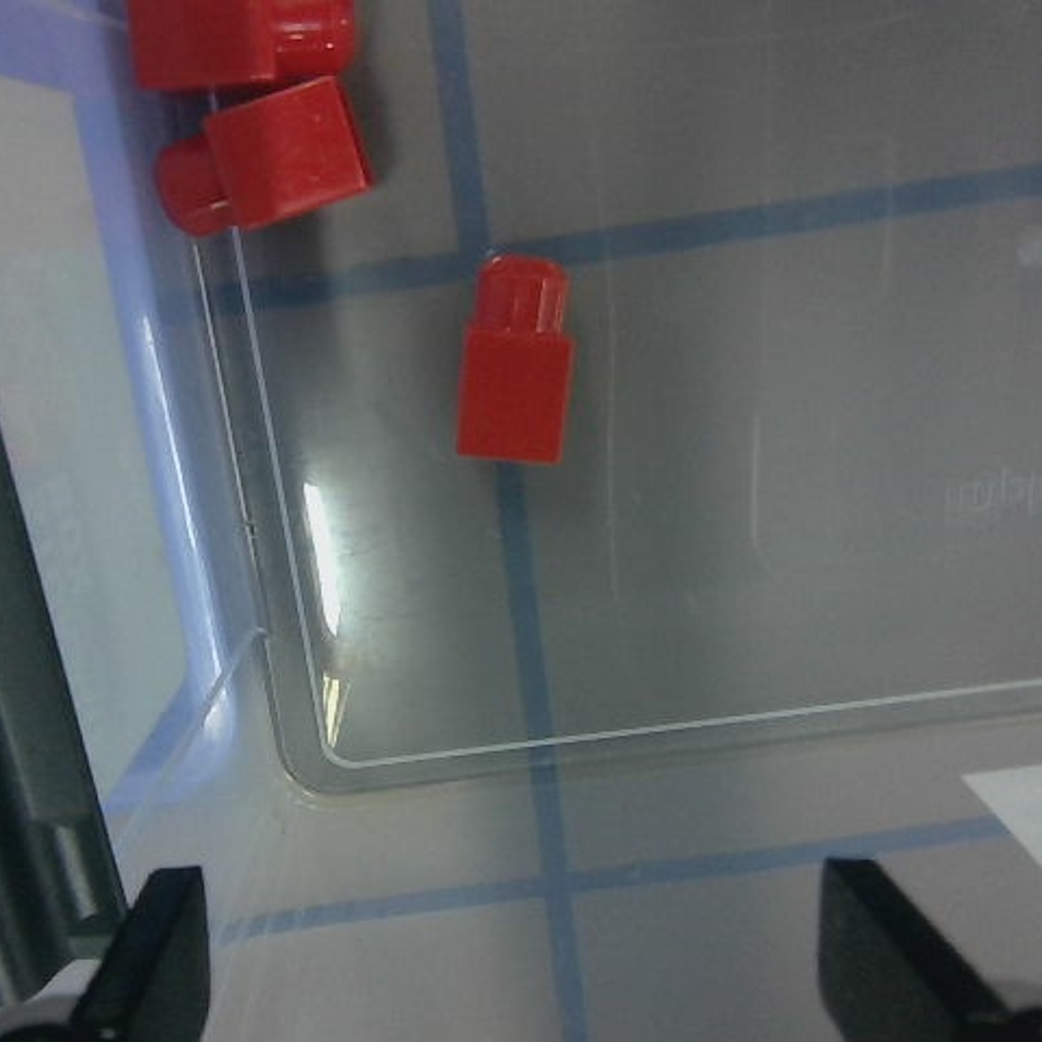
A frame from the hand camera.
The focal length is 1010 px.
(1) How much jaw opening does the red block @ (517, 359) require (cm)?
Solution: 3.1 cm
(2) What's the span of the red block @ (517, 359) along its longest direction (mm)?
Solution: 58 mm
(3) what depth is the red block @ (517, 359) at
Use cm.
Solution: 28.8 cm
